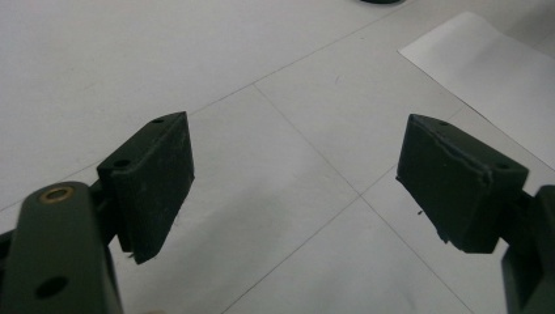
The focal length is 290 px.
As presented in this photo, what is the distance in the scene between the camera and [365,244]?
13.2 cm

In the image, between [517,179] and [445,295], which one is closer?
[517,179]

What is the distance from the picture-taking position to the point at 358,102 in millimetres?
176

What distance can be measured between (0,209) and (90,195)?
96 mm

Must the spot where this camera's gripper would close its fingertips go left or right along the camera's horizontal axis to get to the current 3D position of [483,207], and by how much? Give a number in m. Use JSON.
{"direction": "right", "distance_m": 0.044}

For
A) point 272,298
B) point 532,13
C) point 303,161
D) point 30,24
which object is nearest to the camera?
point 272,298

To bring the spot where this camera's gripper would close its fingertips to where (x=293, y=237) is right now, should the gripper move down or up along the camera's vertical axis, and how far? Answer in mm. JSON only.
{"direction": "down", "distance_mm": 41}

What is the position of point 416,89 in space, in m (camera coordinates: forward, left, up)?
(0.188, -0.092, 0.045)

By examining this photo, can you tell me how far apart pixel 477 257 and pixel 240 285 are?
0.112 meters

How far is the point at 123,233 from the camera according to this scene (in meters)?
0.069

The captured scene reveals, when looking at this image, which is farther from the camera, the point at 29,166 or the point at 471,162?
the point at 29,166

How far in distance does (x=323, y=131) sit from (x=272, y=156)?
3.4cm

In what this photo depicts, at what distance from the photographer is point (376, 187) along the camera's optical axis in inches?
5.81

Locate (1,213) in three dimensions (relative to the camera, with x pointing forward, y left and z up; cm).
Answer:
(12.1, 11.8, -2.4)

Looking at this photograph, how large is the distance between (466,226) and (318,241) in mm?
70

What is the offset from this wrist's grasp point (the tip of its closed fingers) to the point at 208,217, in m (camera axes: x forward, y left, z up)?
(0.023, 0.036, -0.033)

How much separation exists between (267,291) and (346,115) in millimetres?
106

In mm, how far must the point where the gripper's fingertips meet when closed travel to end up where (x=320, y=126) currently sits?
61

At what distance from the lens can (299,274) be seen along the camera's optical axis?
0.122 metres

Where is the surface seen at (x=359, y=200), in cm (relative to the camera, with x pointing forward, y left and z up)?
(14.3, -4.1, -2.2)

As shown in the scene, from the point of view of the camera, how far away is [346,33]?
0.210m

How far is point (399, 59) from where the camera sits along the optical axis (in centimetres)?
20.1

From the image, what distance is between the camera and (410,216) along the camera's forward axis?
0.141m

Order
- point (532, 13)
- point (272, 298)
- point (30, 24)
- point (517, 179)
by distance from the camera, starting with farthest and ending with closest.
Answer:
1. point (532, 13)
2. point (30, 24)
3. point (272, 298)
4. point (517, 179)

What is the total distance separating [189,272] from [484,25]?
11.25 inches

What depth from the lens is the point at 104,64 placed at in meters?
0.170

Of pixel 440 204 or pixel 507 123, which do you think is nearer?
pixel 440 204
